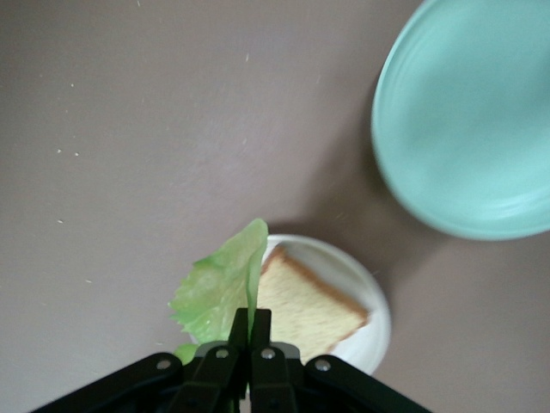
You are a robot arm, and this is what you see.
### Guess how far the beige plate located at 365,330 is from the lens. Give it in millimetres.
332 mm.

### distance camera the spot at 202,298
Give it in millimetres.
148 mm.

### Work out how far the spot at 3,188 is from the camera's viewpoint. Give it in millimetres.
358 mm.

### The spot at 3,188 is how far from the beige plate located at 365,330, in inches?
16.2 in.

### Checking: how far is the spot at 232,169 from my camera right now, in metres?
0.310 m.

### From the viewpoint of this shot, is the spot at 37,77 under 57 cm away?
Yes.

